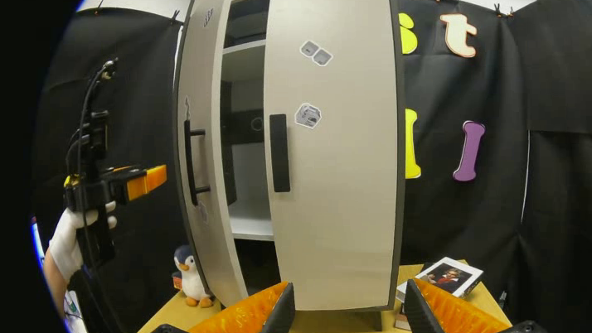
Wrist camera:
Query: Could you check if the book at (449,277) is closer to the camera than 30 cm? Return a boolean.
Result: False
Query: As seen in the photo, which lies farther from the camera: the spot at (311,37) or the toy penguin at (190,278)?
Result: toy penguin at (190,278)
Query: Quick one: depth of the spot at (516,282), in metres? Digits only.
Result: 0.761
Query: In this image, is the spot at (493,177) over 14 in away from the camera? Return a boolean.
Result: True
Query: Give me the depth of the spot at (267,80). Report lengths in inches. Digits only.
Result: 17.8
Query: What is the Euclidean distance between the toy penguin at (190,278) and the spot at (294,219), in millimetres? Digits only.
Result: 450
